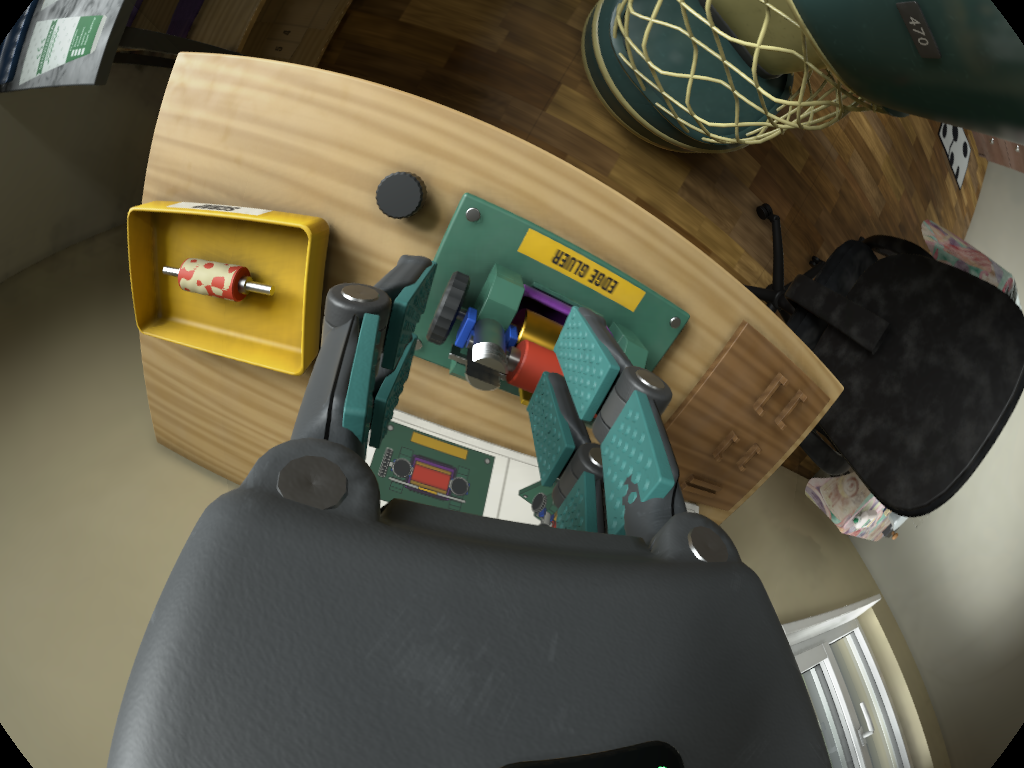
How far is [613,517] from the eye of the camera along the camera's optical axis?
0.073 m

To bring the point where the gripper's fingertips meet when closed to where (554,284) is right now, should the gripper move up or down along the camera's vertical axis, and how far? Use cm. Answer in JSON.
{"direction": "up", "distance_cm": 6.3}

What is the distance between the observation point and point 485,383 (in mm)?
190

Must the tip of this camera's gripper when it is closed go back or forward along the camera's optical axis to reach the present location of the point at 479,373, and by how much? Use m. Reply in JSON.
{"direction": "forward", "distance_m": 0.065}

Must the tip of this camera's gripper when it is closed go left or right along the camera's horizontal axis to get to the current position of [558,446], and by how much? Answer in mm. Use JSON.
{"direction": "right", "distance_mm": 24}

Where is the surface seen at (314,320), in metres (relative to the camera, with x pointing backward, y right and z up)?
(-0.253, -0.151, 0.049)

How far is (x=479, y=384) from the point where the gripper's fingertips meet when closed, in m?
0.062

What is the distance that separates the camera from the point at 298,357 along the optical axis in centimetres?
27.4

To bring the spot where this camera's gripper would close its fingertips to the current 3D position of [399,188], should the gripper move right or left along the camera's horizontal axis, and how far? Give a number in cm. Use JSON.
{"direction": "left", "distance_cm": 6.3}

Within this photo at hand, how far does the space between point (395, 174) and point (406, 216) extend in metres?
0.030

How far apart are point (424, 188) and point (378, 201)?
0.032 m

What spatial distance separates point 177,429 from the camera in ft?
1.063

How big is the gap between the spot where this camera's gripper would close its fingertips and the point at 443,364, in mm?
164

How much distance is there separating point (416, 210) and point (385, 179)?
0.099 ft

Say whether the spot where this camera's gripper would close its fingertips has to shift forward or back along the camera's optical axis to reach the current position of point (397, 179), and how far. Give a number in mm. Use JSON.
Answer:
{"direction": "forward", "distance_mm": 76}

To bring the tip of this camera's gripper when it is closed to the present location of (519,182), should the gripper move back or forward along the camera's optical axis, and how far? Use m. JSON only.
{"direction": "forward", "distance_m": 0.098}

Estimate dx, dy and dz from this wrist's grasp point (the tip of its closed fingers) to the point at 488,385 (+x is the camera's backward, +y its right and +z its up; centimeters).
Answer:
(-6.2, -0.3, -0.8)

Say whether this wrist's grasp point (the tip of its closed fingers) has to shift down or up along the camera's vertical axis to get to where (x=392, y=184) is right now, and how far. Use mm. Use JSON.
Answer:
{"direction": "up", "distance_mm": 121}

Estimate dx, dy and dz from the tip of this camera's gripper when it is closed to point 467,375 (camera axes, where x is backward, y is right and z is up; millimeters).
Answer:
(-58, -13, -3)

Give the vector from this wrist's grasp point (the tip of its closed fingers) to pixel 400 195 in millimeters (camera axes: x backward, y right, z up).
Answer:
(-82, -63, 114)
